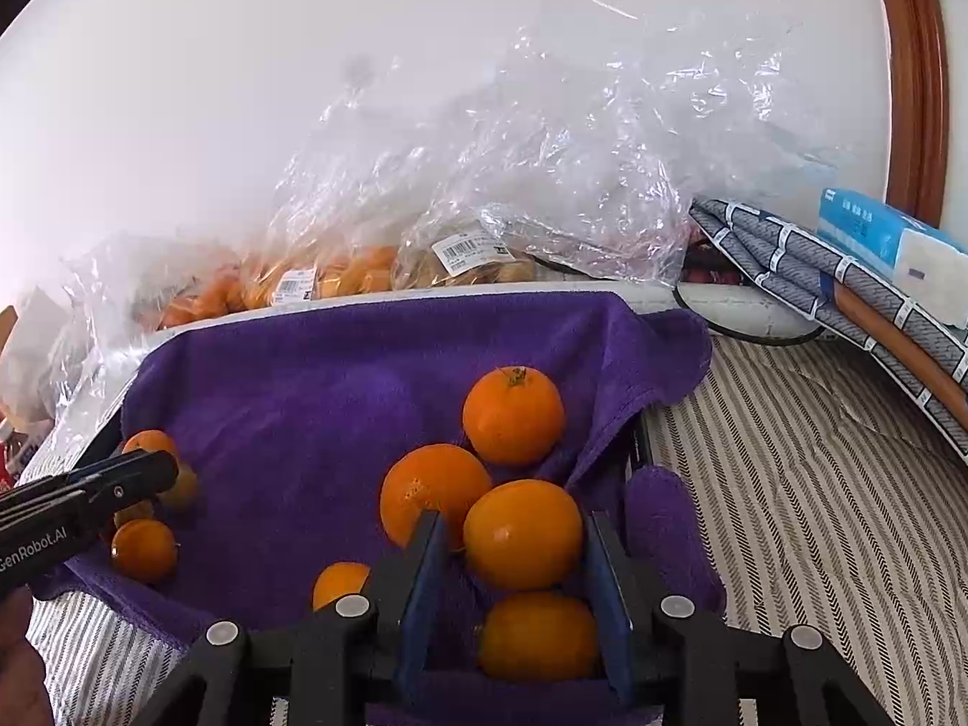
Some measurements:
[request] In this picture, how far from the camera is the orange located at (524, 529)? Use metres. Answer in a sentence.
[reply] Measured from the camera, the orange located at (524, 529) is 0.108m away.
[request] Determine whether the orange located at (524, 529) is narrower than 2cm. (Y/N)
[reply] N
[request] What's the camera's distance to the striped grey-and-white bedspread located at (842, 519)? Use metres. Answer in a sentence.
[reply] The distance between the lens and the striped grey-and-white bedspread located at (842, 519) is 0.148m.
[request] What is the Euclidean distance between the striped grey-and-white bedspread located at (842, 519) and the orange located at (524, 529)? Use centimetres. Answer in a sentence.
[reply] The actual distance between the striped grey-and-white bedspread located at (842, 519) and the orange located at (524, 529) is close to 14.6cm.
